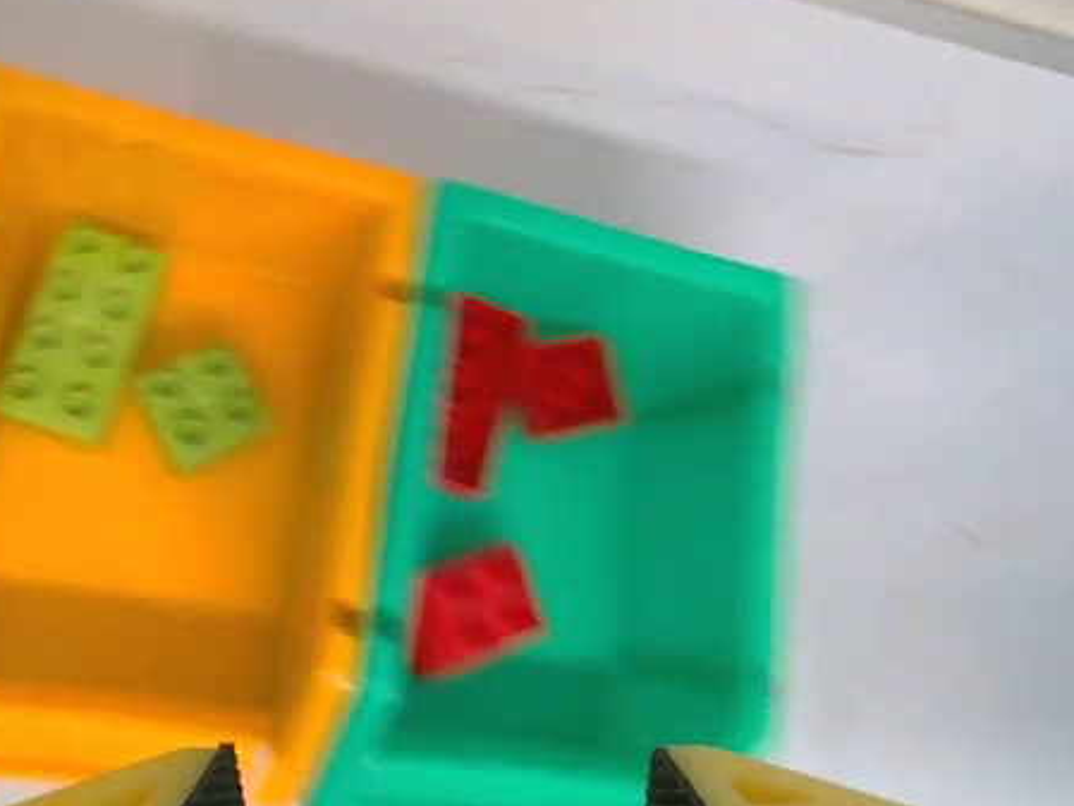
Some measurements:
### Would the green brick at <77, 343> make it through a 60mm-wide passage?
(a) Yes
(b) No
a

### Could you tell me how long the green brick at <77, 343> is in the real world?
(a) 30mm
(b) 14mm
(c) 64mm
c

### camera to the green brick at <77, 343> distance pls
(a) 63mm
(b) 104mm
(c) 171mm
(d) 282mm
d

